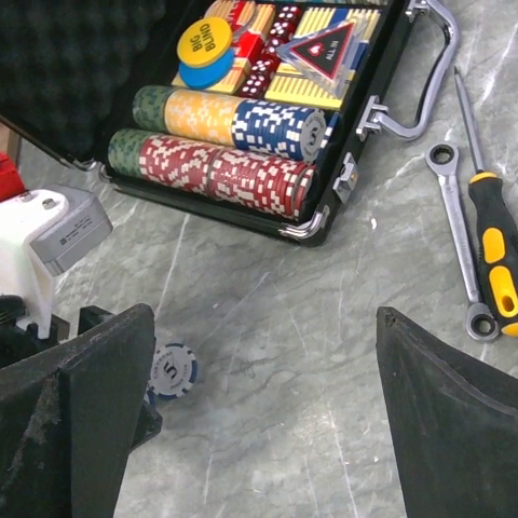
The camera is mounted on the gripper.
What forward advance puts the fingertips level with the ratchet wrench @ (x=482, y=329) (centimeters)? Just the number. 6.5
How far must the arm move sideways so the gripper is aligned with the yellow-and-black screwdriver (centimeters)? right by 13.2
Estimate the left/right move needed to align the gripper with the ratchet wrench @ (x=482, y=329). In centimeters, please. right by 12.6
